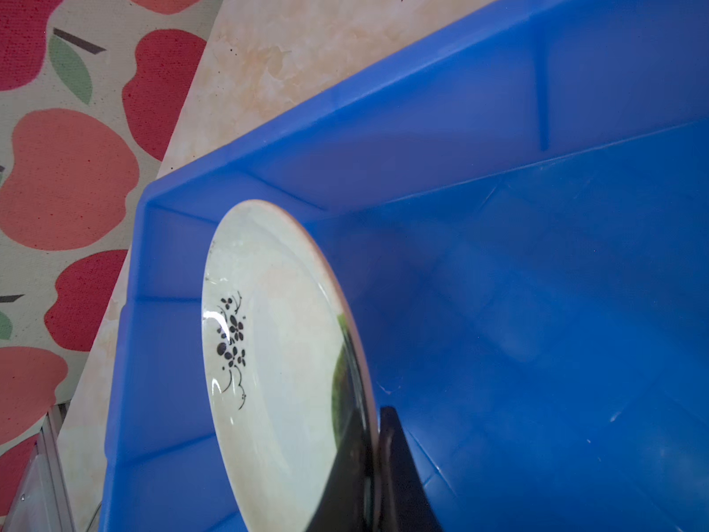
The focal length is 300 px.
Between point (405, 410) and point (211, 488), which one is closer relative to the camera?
point (405, 410)

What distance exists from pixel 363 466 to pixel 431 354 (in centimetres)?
12.1

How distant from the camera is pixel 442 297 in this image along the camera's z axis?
0.182 m

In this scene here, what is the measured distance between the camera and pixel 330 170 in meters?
0.170

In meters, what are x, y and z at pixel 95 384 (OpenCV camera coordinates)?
(-0.373, 0.160, 0.460)

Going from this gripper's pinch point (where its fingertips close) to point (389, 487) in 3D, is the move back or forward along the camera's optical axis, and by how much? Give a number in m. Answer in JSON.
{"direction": "back", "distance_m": 0.031}

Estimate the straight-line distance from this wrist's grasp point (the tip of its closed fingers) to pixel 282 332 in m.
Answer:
0.070

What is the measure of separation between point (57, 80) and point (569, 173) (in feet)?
1.832

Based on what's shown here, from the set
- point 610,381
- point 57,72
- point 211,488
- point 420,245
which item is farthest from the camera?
point 57,72

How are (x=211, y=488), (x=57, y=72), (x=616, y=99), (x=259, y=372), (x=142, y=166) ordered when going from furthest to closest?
(x=142, y=166)
(x=57, y=72)
(x=211, y=488)
(x=259, y=372)
(x=616, y=99)

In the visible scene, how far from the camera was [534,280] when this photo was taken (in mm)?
155

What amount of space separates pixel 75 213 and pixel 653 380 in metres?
0.637

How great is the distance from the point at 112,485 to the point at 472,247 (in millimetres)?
250

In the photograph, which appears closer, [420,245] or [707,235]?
[707,235]

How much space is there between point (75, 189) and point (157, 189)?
1.163ft

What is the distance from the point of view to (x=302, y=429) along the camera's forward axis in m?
0.143

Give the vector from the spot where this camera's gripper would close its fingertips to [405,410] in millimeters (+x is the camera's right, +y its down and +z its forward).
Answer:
(28, 37, 92)

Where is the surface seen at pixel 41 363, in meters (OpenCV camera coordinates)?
(-0.502, 0.146, 0.516)

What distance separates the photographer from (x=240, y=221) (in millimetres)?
147

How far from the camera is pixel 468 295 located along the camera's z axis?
17.4 cm

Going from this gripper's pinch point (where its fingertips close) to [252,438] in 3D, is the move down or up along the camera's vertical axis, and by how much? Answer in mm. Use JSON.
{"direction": "down", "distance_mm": 42}

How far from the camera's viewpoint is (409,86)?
10.9 cm

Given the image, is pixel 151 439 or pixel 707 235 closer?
pixel 707 235

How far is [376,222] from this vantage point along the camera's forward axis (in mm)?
215

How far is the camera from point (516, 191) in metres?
0.164

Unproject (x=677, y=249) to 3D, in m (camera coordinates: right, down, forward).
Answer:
(0.144, -0.007, 0.124)

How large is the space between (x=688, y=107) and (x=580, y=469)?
15.8cm
